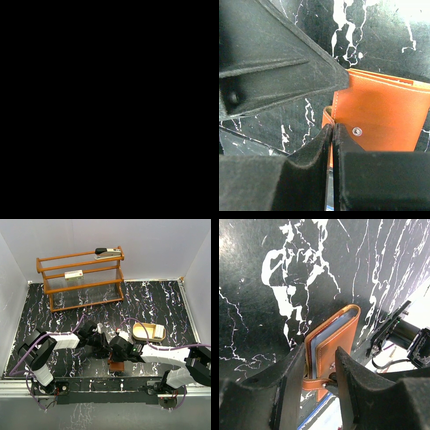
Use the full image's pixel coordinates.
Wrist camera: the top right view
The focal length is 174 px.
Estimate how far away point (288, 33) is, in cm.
9.4
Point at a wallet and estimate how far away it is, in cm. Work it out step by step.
Pixel: (386, 114)
Edge pixels: (332, 103), (424, 122)
Span in pixels = √((424 − 332)² + (122 − 103)²) = 94 px
True span ≈ 7.6 cm
Distance = focal length × true span ÷ span in pixels = 174 × 7.6 ÷ 94 = 14.1 cm
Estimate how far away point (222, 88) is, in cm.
8.6
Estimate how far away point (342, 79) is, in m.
0.121
